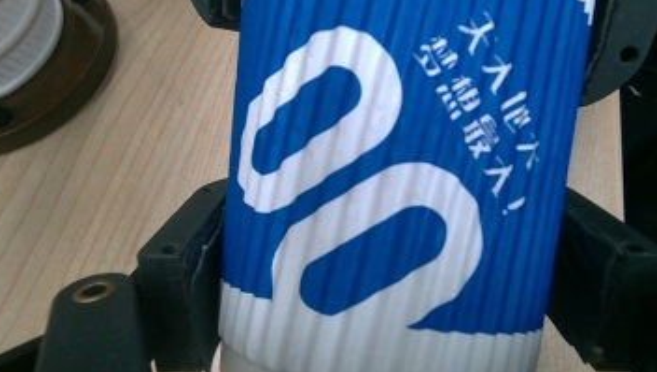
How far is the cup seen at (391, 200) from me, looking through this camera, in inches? It's about 2.2 inches away.
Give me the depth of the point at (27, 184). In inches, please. The point at (27, 184) sits about 6.3 inches away.
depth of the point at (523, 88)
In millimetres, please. It's about 56 millimetres away.
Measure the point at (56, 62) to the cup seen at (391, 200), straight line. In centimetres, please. About 17.3 centimetres, straight-line.
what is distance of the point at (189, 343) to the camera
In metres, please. Depth: 0.068 metres.
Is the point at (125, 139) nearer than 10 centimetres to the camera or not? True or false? false
